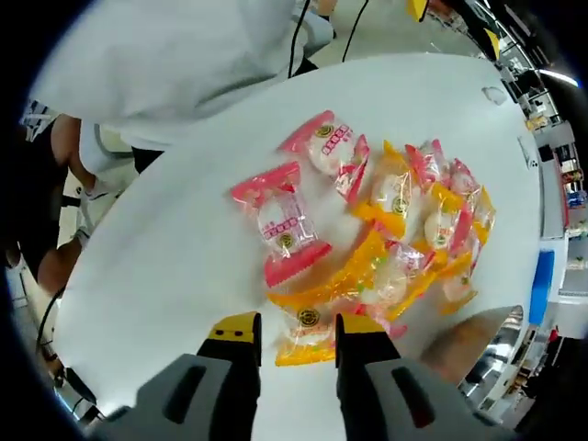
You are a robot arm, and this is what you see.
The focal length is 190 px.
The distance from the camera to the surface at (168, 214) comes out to 12.0 cm.
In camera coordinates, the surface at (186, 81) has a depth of 16.0 cm.
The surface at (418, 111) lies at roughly 17.0 cm from the camera.
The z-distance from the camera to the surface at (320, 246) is 12.6 cm.
